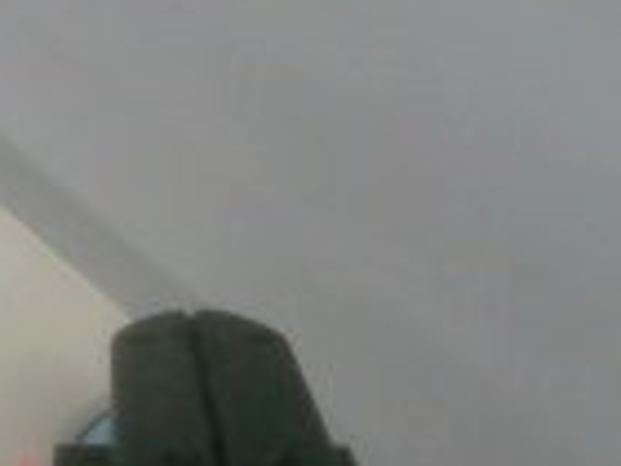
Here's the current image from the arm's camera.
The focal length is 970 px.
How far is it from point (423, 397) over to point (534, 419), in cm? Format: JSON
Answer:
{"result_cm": 2.0}
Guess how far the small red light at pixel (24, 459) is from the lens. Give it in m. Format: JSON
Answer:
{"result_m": 0.120}
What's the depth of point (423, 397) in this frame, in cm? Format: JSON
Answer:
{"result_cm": 17.1}
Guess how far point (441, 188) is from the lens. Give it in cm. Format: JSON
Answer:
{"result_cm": 18.8}
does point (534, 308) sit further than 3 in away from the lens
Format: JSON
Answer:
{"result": true}
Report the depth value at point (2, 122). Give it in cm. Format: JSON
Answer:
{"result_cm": 17.0}
